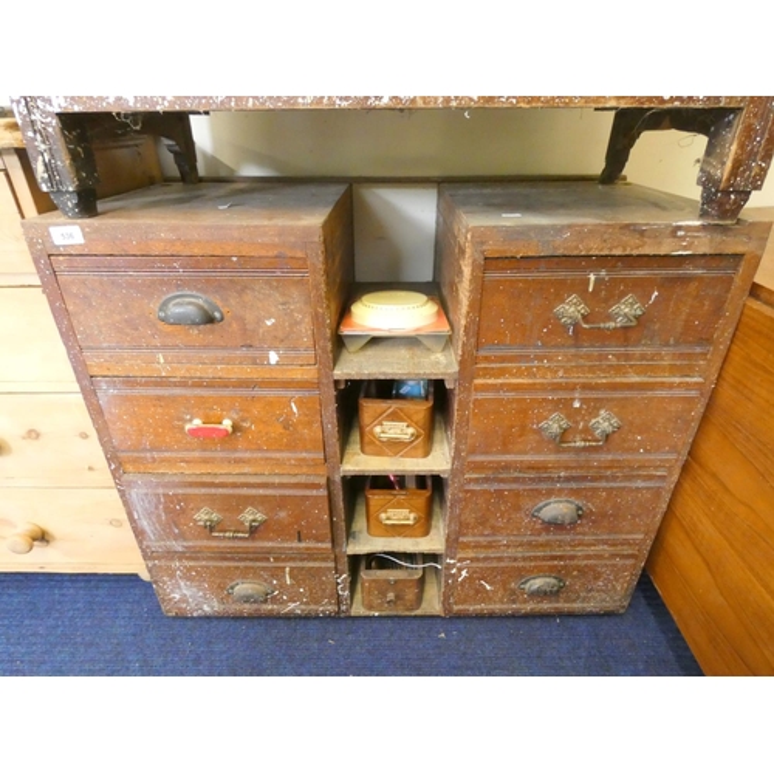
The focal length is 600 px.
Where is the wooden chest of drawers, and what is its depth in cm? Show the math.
Pixel: (576, 381)
Opposite edges: (527, 610), (616, 186)
Span in the image = √((616 - 527)² + (610 - 186)²) = 433 px
True span ≈ 71.5 cm
Depth = focal length × true span / span in the image = 600 × 71.5 / 433 = 99.1 cm
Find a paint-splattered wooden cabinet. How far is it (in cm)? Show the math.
Pixel: (212, 381)
Opposite edges: (178, 186), (256, 613)
Span in the image = √((256 - 178)² + (613 - 186)²) = 434 px
True span ≈ 71.5 cm
Depth = focal length × true span / span in the image = 600 × 71.5 / 434 = 98.8 cm
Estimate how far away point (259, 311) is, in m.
0.918
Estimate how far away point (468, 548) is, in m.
1.160
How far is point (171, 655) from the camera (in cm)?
122.1
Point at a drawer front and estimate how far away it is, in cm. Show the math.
Pixel: (188, 310)
Opposite edges: (67, 304), (311, 322)
Span in the image = √((311 - 67)² + (322 - 304)²) = 245 px
True span ≈ 37.7 cm
Depth = focal length × true span / span in the image = 600 × 37.7 / 245 = 92.3 cm
